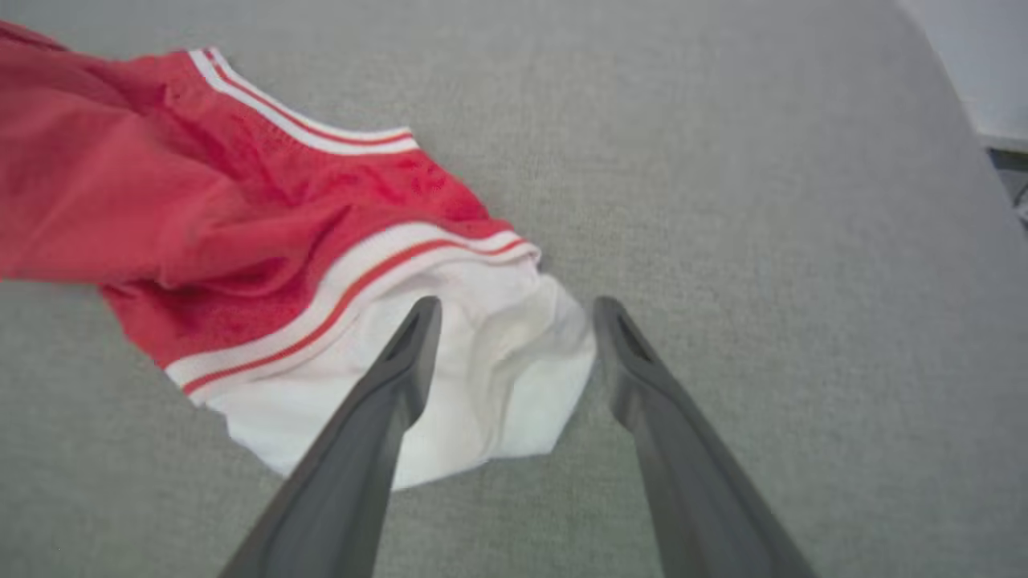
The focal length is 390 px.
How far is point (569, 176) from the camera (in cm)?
19.0
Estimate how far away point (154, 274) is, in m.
0.15
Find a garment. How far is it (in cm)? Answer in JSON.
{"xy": [262, 227], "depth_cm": 15.4}
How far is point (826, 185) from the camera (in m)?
0.19
